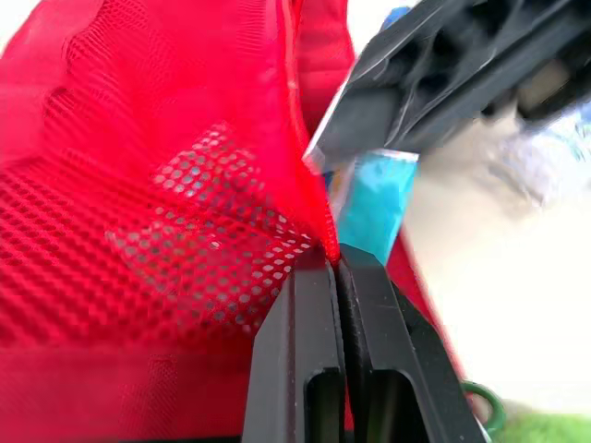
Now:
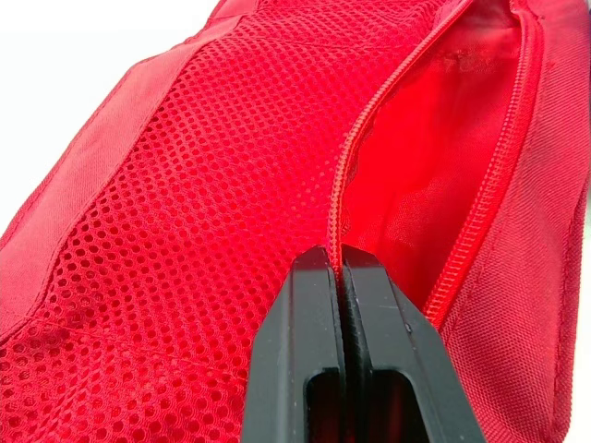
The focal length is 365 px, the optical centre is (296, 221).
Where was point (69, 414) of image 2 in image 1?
out of view
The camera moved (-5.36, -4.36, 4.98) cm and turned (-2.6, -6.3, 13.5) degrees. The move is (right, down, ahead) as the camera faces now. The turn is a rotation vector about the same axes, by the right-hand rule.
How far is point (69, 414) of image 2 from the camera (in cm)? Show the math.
Match in image 1: out of view, so can't triangulate
Depth ≈ 9.3 cm
